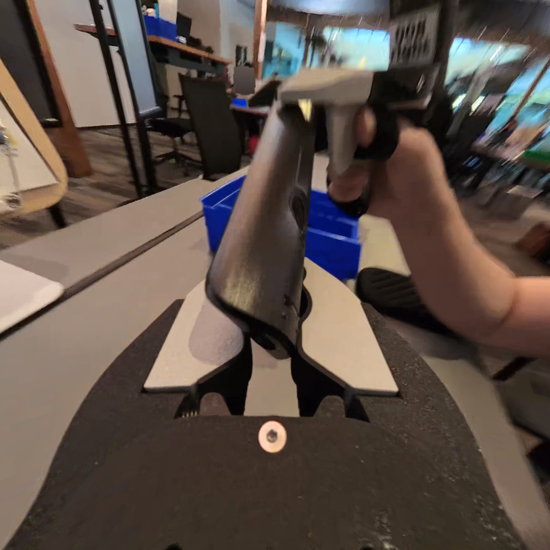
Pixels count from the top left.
Tell me which of the spot at pixel (170,248) and the spot at pixel (103,479) is more distant from the lens. Reply in plain English.
Answer: Of the spot at pixel (170,248) and the spot at pixel (103,479), the one farther from the camera is the spot at pixel (170,248).
Assess if the spot at pixel (370,90) is at a larger distance from the camera than the spot at pixel (172,36). Write 1 for yes and 0 for no.
Answer: 0
Say the depth of the spot at pixel (281,181). Reply in plain English.
Answer: The camera's distance to the spot at pixel (281,181) comes out to 94mm.
Give an estimate of the distance between the spot at pixel (170,248) and the spot at pixel (281,181). Reply in plain English.
Answer: The distance from the spot at pixel (170,248) to the spot at pixel (281,181) is 406mm.
How far does the camera sit from the spot at pixel (371,265)? Reply in plain English.
Answer: The estimated depth of the spot at pixel (371,265) from the camera is 510mm.
Can you tell how far the spot at pixel (422,80) is from the camera? Reply in plain English.
Answer: Relative to the camera, the spot at pixel (422,80) sits at a depth of 145mm.
How far is the spot at pixel (103,479) away from the spot at pixel (370,90)? Reply in plain English.
Answer: A straight line from the spot at pixel (103,479) to the spot at pixel (370,90) would be 193mm long.
